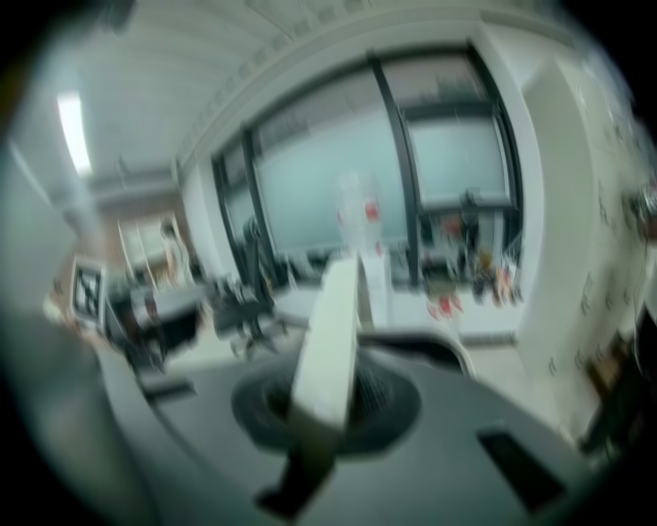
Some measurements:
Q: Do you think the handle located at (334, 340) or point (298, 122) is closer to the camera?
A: handle located at (334, 340)
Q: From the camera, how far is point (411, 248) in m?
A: 1.20
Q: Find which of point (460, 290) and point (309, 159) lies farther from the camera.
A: point (309, 159)
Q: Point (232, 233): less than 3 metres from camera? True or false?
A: true
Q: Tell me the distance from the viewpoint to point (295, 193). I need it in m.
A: 1.59
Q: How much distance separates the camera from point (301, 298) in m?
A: 1.65
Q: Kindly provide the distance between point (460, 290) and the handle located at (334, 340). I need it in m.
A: 1.53
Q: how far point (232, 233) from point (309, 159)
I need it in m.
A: 1.79
